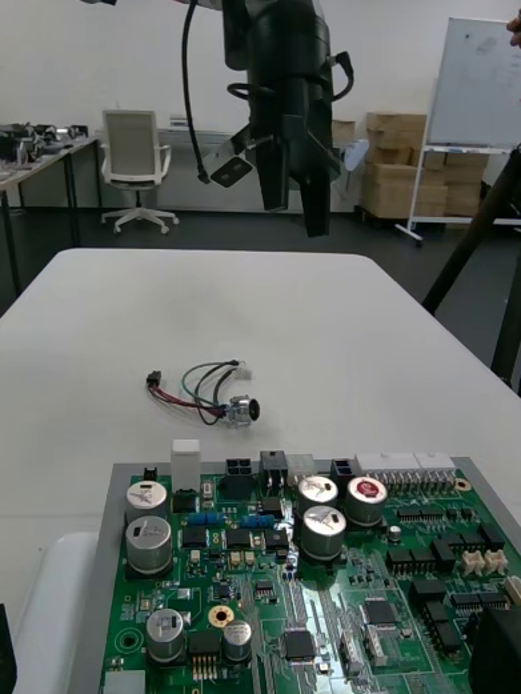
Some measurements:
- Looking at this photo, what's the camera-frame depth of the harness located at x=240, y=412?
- Approximately 55.6 cm.
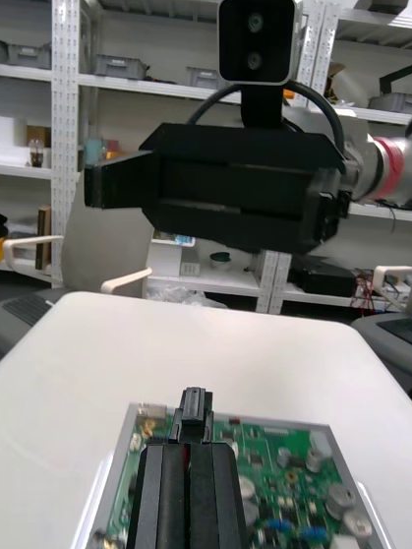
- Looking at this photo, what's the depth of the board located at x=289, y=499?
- Approximately 28.6 cm.
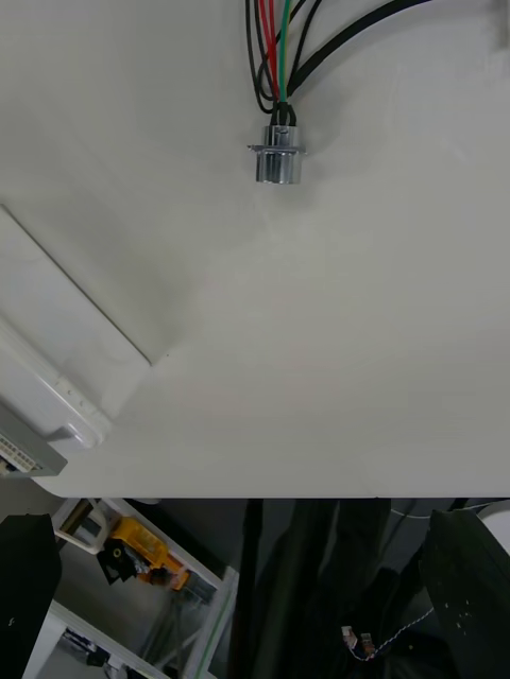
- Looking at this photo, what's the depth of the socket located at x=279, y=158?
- Approximately 22.7 cm.
